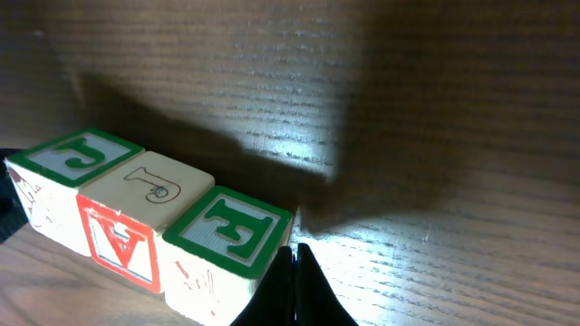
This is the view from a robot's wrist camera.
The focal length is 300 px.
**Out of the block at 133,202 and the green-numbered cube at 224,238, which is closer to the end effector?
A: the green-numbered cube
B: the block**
A

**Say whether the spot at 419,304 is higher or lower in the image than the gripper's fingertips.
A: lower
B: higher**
A

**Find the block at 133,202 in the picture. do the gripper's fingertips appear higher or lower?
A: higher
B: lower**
B

